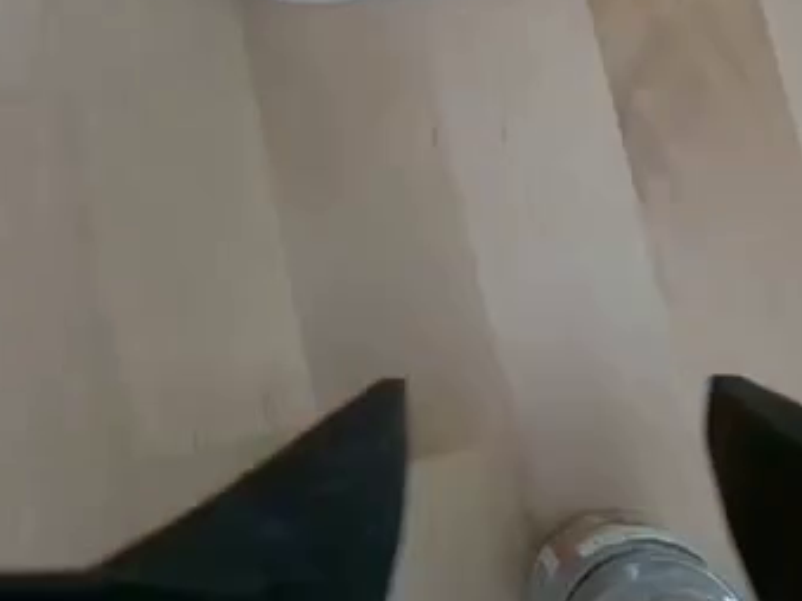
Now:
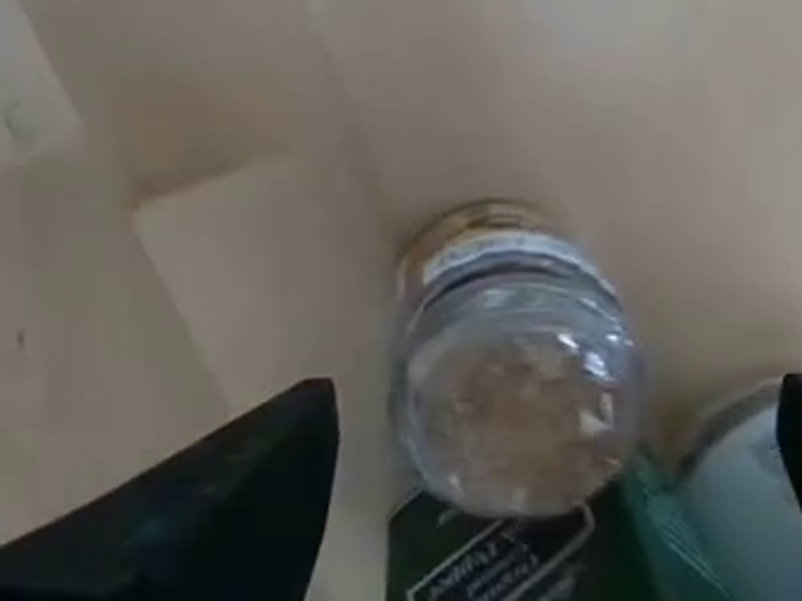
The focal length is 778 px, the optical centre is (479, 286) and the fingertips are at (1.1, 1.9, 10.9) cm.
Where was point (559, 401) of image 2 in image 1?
out of view
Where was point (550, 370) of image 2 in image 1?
out of view
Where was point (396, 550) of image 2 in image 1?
out of view
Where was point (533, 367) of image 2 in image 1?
out of view
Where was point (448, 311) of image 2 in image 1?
[599, 584]
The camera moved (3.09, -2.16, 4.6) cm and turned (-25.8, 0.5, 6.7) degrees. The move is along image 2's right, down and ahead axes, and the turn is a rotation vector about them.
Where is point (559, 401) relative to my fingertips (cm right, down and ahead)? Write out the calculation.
Match in image 1: out of view, so can't triangulate
Depth ≈ 11.0 cm
Right of the camera = (x - centre x) · depth / focal length = (559 - 479) · 11.0 / 778 = 1.1 cm
Down from the camera = (y - centre y) · depth / focal length = (401 - 286) · 11.0 / 778 = 1.6 cm
Offset = (right, down, depth) - fingertips = (1.1, 1.6, 11.0) - (1.1, 1.9, 10.9) = (0.0, -0.3, 0.1) cm
Between the fingers? yes
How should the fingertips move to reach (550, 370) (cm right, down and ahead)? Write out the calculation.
Match in image 1: out of view, so can't triangulate
Depth ≈ 10.8 cm
Right of the camera = (x - centre x) · depth / focal length = (550 - 479) · 10.8 / 778 = 1.0 cm
Down from the camera = (y - centre y) · depth / focal length = (370 - 286) · 10.8 / 778 = 1.2 cm
Offset = (right, down, depth) - fingertips = (1.0, 1.2, 10.8) - (1.1, 1.9, 10.9) = (-0.1, -0.7, -0.1) cm
Between the fingers? yes
